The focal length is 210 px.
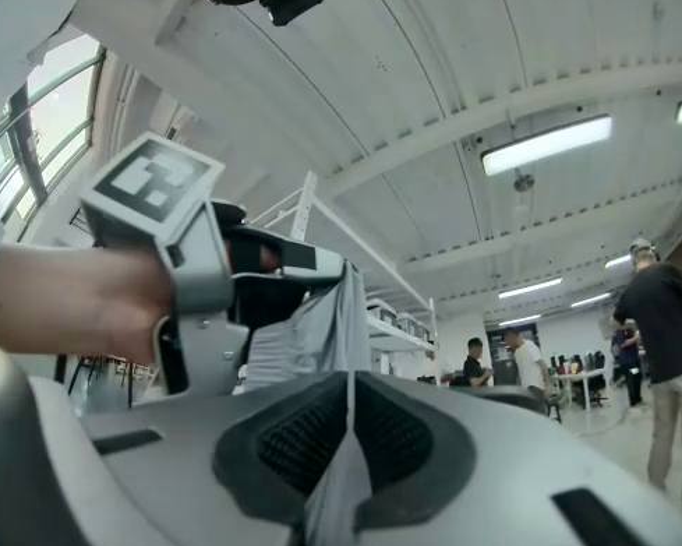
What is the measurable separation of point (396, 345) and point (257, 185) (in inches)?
131.60

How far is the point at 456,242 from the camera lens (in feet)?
8.943

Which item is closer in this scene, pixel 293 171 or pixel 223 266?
pixel 223 266

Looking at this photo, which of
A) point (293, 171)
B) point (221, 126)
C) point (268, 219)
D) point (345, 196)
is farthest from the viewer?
point (345, 196)

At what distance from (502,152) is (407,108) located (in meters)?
0.789

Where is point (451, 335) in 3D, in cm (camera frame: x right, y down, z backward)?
(273.3, 159.4, -477.9)

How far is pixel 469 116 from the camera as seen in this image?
117.9cm

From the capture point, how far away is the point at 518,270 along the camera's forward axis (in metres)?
3.090

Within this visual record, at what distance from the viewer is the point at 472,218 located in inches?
89.42

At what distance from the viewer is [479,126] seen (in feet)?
3.783

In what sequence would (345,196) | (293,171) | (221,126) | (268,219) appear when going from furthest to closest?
(345,196) → (293,171) → (221,126) → (268,219)

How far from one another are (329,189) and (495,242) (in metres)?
2.382

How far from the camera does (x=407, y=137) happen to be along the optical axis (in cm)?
149.1

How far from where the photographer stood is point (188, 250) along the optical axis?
0.312ft

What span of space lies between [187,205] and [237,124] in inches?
72.13

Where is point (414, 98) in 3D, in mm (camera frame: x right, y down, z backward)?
(540, -1298, -1226)

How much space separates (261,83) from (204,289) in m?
1.860

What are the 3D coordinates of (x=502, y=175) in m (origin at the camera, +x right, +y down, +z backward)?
(1.629, -0.977, -1.662)

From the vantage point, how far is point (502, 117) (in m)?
1.045

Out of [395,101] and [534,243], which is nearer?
[395,101]

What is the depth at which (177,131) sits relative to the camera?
3587mm

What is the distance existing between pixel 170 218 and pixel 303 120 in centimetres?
185.6
